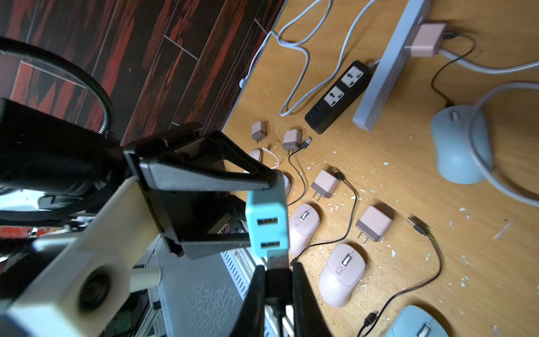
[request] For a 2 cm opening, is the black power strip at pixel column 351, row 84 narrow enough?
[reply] no
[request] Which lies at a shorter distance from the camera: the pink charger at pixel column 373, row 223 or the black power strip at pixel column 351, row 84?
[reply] pink charger
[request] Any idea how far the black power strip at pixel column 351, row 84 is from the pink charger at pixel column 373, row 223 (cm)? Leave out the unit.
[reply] 26.2
